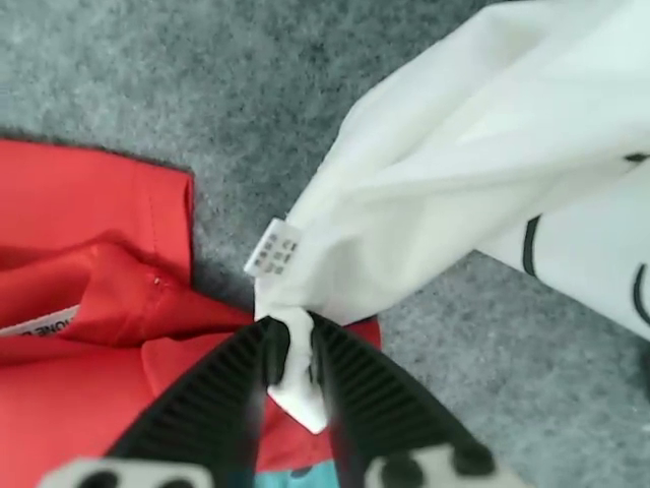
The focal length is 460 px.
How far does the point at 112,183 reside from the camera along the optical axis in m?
0.137

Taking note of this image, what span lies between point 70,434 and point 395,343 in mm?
96

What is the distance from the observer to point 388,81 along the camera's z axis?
124 millimetres

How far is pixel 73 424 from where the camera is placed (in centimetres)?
11.8

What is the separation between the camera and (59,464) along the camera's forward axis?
121 mm

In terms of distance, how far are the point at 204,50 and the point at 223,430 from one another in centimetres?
9.8

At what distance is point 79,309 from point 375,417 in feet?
0.300

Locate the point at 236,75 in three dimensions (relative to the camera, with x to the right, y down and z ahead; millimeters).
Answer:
(-24, -47, 128)

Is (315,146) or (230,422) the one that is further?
(315,146)

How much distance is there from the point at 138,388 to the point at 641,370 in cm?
15.2

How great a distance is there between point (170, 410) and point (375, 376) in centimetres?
4.3

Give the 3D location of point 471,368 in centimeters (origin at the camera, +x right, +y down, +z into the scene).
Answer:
(4.9, 4.0, 15.1)

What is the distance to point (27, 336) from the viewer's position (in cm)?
13.8

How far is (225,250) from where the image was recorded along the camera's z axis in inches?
5.69

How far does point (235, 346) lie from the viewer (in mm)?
110

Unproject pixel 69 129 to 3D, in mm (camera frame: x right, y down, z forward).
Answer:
(-76, -34, 137)

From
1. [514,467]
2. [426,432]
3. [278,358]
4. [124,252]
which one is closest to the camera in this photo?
[426,432]

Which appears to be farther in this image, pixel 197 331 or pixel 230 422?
pixel 197 331

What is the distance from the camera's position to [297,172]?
0.443 feet

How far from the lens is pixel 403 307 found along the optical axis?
5.74 inches

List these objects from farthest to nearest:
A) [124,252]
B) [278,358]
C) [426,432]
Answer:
[124,252] → [278,358] → [426,432]

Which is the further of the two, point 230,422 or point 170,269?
point 170,269
